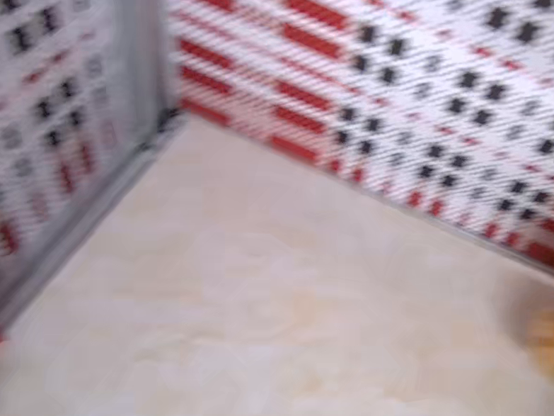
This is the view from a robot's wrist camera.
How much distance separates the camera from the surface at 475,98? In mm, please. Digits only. 475
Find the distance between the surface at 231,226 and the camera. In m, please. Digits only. 0.53
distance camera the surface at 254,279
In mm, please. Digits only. 497
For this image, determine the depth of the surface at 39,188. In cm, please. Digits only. 55
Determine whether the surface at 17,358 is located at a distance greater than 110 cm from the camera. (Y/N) N
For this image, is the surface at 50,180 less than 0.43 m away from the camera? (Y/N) N
